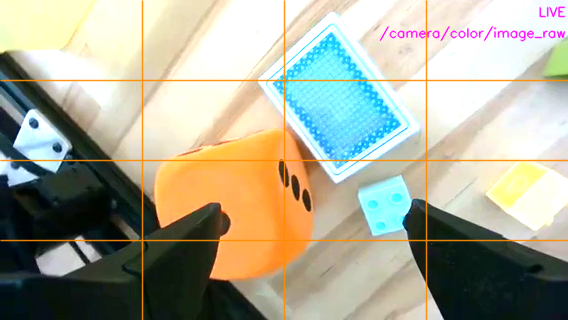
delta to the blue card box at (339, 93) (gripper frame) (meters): 0.02 right, 0.03 up, 0.10 forward
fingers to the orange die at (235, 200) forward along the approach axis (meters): 0.04
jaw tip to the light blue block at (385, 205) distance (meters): 0.10
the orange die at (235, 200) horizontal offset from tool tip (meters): 0.04 left
